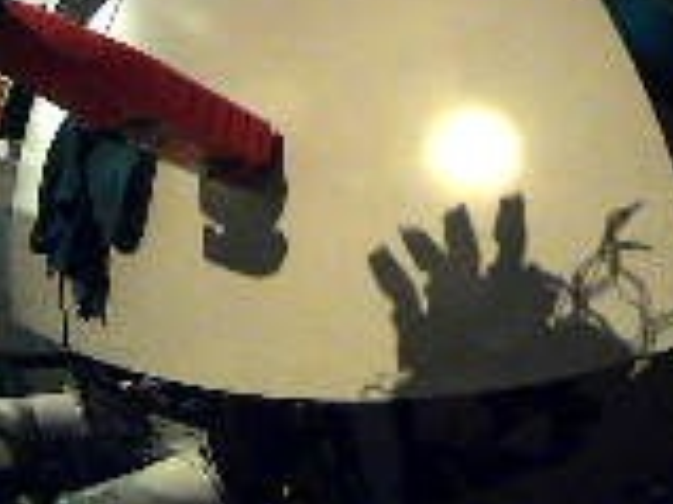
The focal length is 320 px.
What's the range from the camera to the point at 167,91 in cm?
16
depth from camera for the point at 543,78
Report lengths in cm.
16
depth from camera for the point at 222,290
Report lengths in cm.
29
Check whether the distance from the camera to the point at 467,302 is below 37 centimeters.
yes
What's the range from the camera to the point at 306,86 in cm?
26
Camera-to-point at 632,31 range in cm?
50
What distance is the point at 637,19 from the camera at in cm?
45
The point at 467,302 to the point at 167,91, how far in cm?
22
